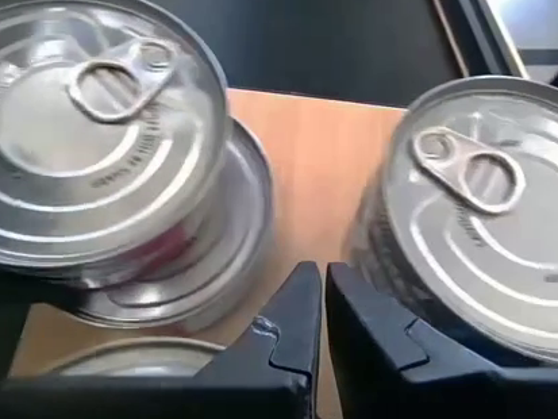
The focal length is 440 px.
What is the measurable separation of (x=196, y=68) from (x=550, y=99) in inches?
4.33

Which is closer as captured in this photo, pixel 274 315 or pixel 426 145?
pixel 274 315

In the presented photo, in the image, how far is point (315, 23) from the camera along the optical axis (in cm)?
28.0

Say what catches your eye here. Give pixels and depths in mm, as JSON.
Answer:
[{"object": "silver-topped tin", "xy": [534, 214], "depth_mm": 122}]

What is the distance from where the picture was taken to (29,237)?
0.370 ft

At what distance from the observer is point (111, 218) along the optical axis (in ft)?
0.38

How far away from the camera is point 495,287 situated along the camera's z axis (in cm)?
11.2

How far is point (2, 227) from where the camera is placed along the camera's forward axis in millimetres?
113

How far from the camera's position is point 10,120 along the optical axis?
0.12 metres

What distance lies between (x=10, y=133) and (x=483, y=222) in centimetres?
13.3

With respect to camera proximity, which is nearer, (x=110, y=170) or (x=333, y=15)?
(x=110, y=170)

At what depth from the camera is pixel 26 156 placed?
0.394 feet

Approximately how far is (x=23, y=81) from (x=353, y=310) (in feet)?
0.37

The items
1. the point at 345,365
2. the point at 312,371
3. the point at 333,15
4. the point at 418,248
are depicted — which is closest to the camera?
the point at 312,371

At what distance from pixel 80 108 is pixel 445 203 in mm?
107

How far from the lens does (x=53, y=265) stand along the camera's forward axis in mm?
110

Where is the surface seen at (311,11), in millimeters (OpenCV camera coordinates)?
(21, -128, 285)

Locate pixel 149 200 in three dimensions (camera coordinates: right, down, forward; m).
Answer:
(-0.035, -0.002, 0.120)
